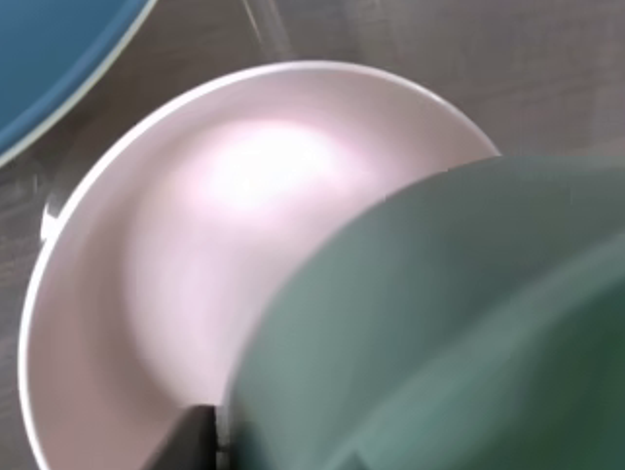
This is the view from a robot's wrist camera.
Question: Check whether the distance from the camera to the pink bowl located at (203, 250) is below 31 cm.
Answer: yes

Question: Need depth of the surface at (84, 330) from the camera.
Answer: about 15.4 cm

Question: which is nearer, the surface at (73, 90) or the surface at (571, 49)
Answer: the surface at (73, 90)

Question: Report the depth value at the surface at (26, 2).
Answer: about 12.1 cm

Question: Tell me the distance from the viewpoint to the surface at (20, 84).
Answer: about 10.8 cm

